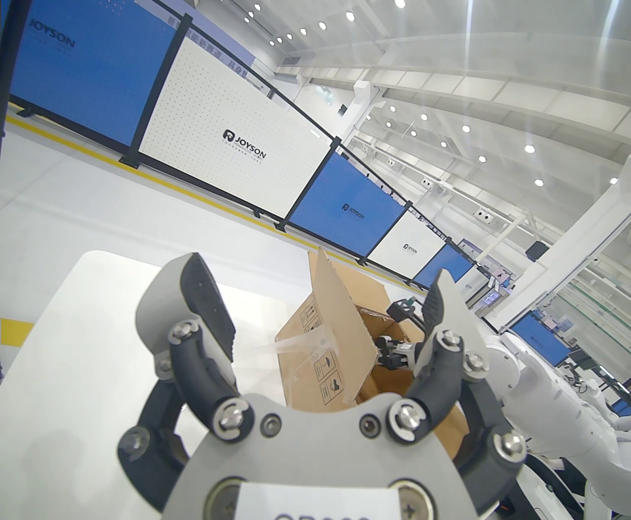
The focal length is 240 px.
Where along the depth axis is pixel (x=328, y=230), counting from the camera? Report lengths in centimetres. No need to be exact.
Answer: around 308 centimetres
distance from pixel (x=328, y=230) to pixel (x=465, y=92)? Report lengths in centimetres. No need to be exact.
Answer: around 846 centimetres
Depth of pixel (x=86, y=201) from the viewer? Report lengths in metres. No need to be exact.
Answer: around 1.30 metres
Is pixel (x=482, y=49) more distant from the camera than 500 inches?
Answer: nope
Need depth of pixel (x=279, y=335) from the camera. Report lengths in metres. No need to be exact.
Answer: around 0.54 metres
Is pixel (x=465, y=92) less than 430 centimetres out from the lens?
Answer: nope
